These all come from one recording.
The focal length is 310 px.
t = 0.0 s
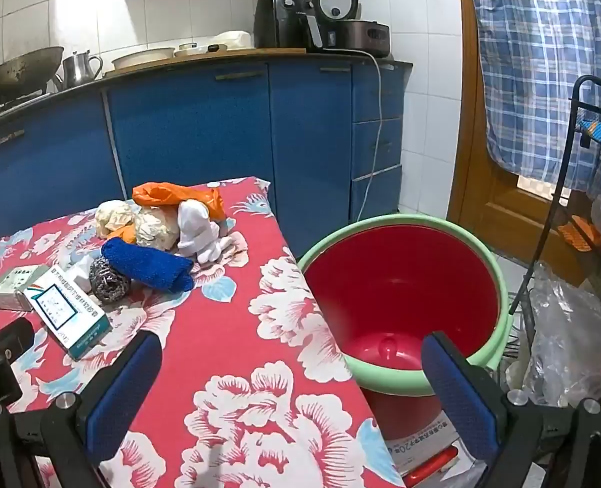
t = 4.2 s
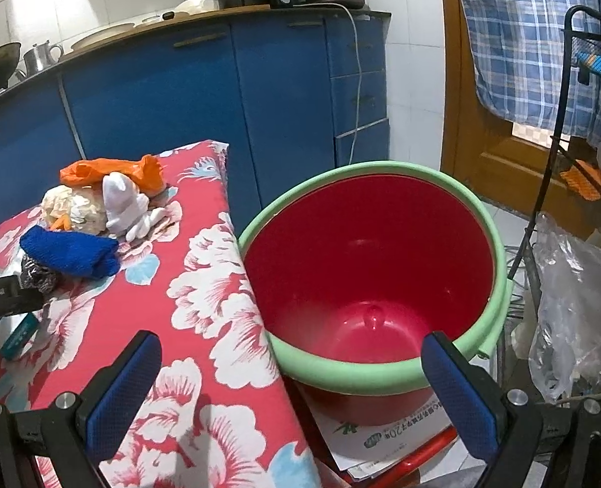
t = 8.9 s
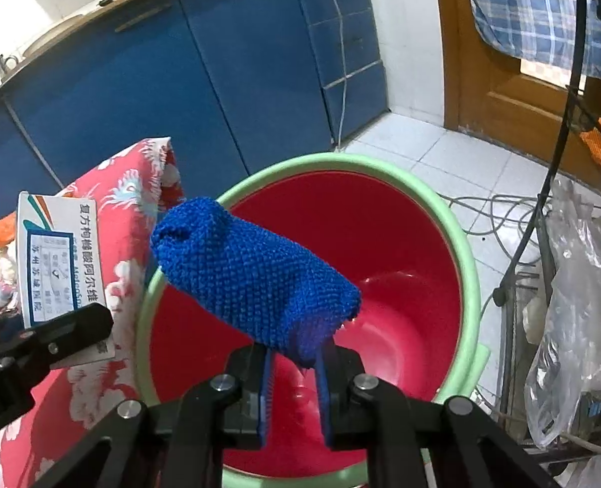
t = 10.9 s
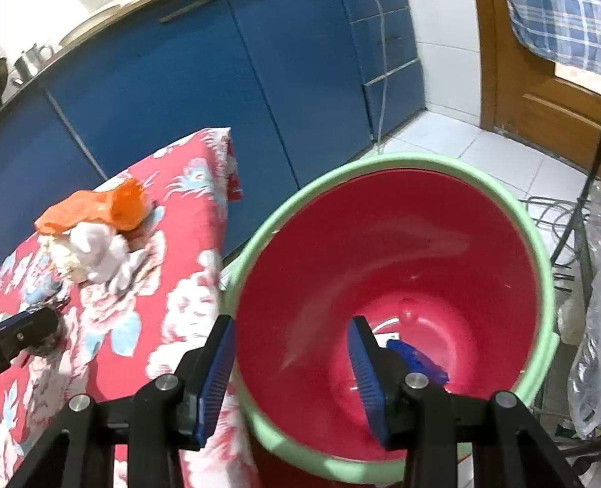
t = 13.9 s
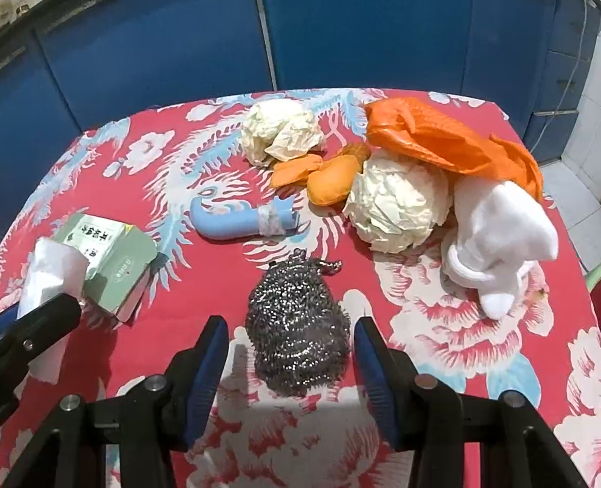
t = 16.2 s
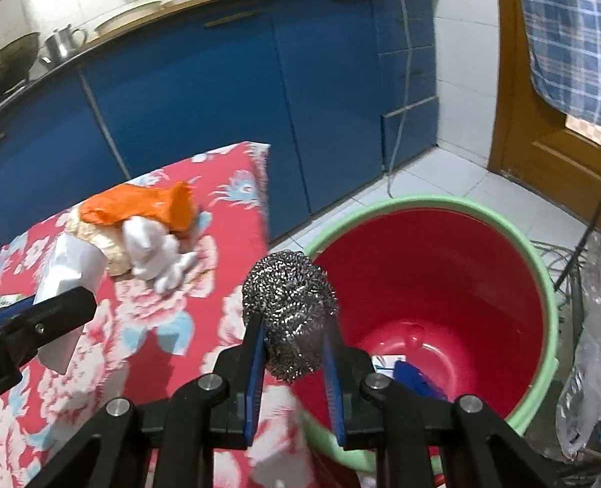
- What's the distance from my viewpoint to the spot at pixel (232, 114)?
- 714 mm
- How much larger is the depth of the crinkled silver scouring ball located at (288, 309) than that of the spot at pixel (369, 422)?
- 51 mm
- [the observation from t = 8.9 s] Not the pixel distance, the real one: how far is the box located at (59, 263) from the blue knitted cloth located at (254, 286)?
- 114 mm
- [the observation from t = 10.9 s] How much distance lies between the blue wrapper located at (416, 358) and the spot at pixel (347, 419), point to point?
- 112 mm
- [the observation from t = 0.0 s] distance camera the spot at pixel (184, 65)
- 636 mm
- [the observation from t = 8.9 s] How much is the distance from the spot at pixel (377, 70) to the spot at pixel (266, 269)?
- 1317 mm
